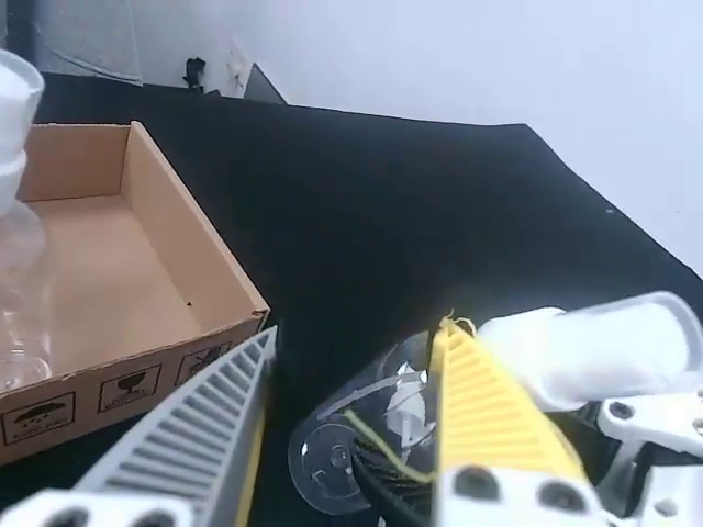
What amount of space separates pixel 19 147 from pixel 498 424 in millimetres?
141

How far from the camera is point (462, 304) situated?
37.0 centimetres

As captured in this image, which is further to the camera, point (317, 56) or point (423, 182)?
point (317, 56)

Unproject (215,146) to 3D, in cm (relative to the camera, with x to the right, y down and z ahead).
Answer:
(-10.2, -9.1, 41.2)

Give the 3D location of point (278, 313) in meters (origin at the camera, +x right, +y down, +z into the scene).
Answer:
(-0.037, 0.034, 0.301)

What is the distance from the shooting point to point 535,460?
8.2 cm

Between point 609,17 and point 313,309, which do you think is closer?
point 313,309

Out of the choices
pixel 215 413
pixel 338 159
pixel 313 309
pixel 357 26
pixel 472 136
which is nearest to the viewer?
pixel 215 413

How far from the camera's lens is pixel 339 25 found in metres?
1.04

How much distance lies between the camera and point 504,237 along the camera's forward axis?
0.47m

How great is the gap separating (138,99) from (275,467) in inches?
13.12

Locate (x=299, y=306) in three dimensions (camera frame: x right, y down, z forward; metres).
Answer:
(-0.025, 0.031, 0.311)

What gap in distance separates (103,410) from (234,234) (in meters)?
0.15

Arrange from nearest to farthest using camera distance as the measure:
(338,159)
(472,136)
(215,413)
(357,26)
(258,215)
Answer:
1. (215,413)
2. (258,215)
3. (338,159)
4. (472,136)
5. (357,26)

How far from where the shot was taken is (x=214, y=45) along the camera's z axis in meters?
1.46

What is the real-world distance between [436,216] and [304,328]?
0.669ft

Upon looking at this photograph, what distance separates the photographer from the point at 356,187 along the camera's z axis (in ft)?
1.45

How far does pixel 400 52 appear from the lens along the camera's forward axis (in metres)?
0.93

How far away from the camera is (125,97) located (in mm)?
422

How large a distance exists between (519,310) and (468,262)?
55 millimetres

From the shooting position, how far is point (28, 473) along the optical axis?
7.73 inches

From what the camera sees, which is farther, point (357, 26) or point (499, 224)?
point (357, 26)

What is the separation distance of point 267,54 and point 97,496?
1.33 m
